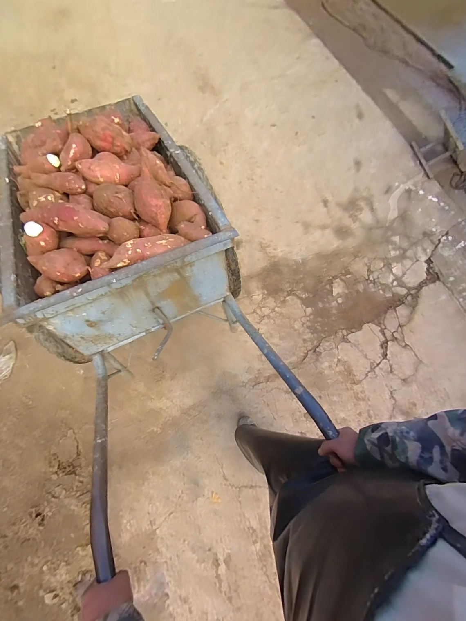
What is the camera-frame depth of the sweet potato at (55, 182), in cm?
80.4
